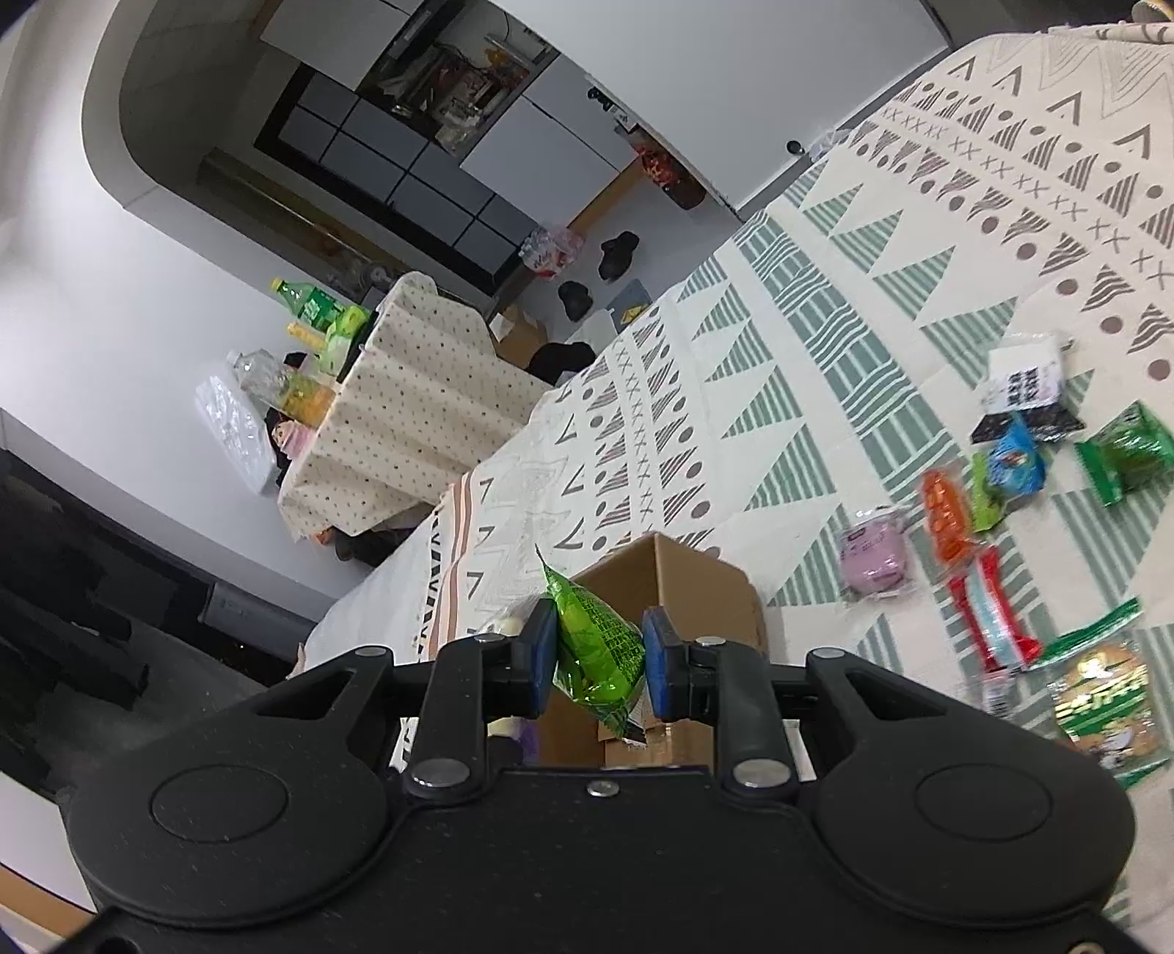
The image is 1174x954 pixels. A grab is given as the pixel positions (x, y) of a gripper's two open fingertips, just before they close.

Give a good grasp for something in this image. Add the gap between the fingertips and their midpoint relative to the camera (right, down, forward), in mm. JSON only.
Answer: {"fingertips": [[836, 567], [925, 545]], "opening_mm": 59, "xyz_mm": [160, 43, 285]}

